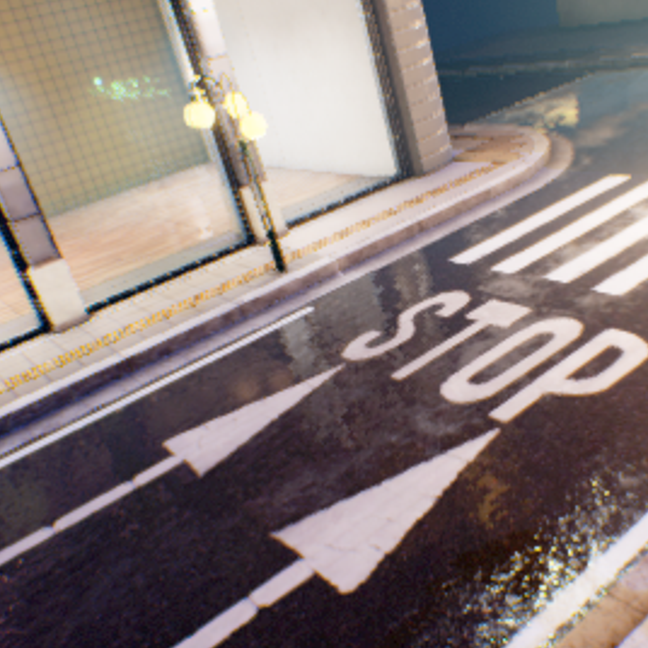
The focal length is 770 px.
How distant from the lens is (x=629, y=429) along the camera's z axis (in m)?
5.24

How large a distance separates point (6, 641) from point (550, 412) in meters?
3.95

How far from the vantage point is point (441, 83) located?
22.7 m

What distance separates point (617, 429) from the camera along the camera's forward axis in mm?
5286

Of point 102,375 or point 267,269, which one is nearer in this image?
point 102,375

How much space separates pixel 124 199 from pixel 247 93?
3510mm

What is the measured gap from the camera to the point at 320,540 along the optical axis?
5.20 meters

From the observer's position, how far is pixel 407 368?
7.01 meters

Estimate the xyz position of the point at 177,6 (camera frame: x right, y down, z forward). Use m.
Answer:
(-1.76, -4.01, 9.99)

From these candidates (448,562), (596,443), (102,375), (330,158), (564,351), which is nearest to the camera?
(448,562)

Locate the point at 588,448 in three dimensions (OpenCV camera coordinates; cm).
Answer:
(186, 86, 519)

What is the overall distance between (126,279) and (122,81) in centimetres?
736

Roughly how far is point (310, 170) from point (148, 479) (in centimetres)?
948

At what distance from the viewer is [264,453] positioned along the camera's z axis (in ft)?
21.0

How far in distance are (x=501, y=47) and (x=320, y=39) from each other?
14.9 metres

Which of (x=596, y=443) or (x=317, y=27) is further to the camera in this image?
(x=317, y=27)

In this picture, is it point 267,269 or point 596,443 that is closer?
point 596,443

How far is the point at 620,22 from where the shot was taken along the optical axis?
2403cm

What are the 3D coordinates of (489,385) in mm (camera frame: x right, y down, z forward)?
(1409, 507, 6331)

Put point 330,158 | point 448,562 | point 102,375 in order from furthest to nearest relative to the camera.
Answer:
point 330,158, point 102,375, point 448,562

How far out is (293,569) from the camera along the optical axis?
5021 millimetres

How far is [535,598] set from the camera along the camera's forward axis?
164 inches

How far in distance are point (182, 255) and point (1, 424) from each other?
4313mm
